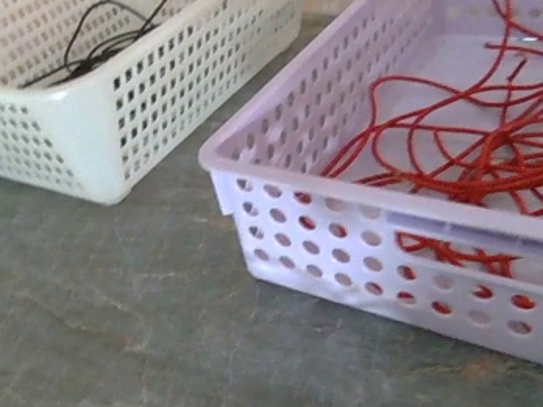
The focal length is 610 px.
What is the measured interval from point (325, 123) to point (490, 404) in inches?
7.38

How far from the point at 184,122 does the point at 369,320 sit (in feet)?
0.679

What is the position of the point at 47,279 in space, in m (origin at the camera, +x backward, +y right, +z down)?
(-0.349, -0.133, 0.046)

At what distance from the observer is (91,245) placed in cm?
36.9

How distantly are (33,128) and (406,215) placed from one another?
22.5 centimetres

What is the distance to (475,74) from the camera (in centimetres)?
46.0

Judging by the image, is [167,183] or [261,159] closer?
[261,159]

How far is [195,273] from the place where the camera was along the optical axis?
1.103ft

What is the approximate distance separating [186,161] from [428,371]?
23.2cm

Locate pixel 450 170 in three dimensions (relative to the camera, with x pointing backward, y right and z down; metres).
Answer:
(-0.369, 0.102, -0.019)

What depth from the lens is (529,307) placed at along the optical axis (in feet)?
0.803

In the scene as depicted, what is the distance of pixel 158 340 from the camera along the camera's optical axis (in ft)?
0.984

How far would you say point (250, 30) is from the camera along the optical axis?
465 mm

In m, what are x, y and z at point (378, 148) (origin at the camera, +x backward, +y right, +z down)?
(-0.396, 0.066, -0.034)

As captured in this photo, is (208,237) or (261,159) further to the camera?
(208,237)

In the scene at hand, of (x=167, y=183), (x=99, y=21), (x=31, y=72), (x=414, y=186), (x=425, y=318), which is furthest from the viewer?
(x=99, y=21)

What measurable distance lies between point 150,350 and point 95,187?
13.1cm

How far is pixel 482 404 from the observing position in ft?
0.830

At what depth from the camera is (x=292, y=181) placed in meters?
0.250

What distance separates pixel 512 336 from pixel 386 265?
56 mm

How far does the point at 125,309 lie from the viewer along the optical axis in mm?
320

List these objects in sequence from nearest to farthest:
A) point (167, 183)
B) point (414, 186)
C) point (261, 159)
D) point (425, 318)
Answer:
point (425, 318)
point (261, 159)
point (414, 186)
point (167, 183)
